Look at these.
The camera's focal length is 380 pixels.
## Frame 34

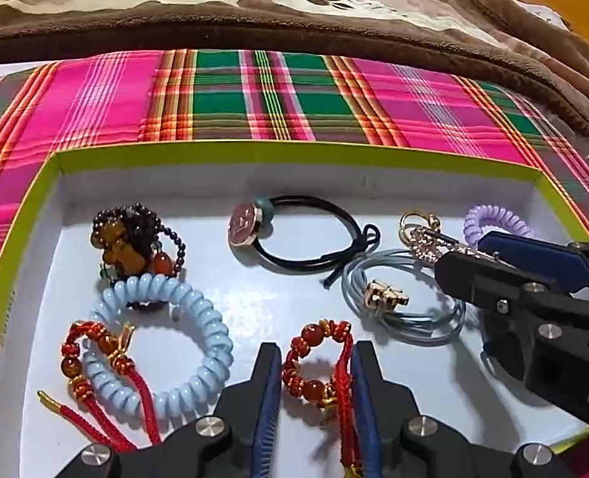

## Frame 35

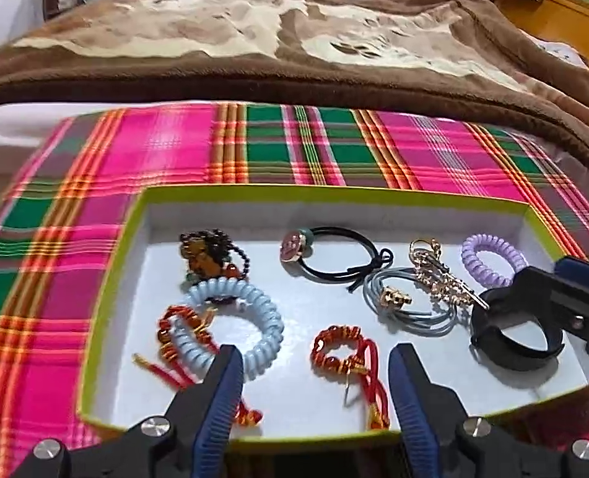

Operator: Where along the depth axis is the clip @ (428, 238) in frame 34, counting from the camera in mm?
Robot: Approximately 187 mm
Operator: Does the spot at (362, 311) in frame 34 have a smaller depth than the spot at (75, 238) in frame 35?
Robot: Yes
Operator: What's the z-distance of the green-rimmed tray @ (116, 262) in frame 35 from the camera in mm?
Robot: Approximately 183 mm
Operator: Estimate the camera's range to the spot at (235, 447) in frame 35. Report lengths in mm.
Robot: Approximately 132 mm
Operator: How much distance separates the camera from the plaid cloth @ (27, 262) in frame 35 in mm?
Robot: Approximately 210 mm
